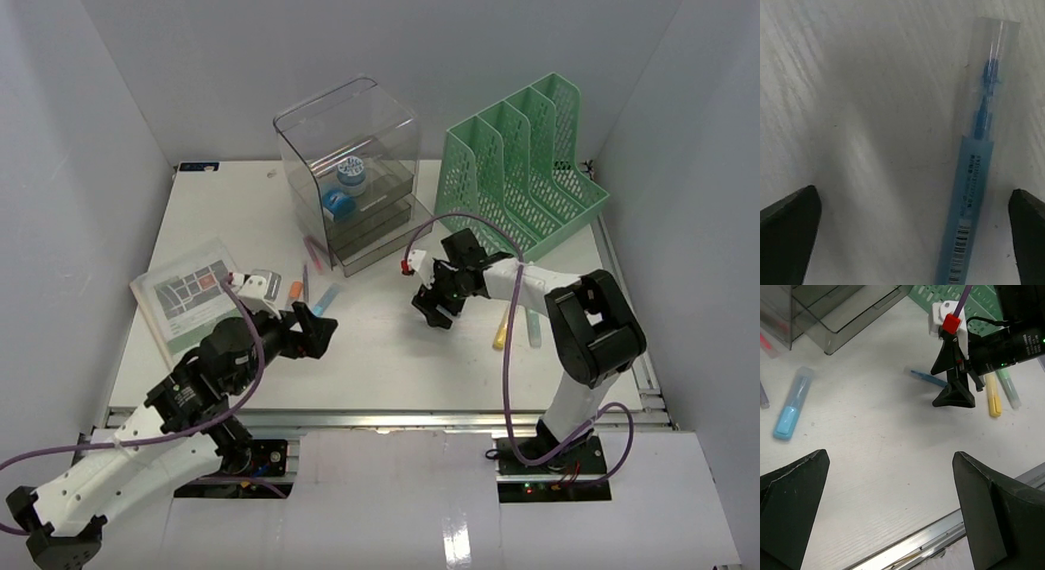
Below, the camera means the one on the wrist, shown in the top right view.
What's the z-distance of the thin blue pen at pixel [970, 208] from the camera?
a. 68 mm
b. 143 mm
b. 143 mm
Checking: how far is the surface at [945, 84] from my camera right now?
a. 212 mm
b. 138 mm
b. 138 mm
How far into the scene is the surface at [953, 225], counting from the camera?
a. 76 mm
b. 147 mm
b. 147 mm
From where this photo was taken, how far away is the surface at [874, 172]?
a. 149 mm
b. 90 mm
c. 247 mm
a. 149 mm
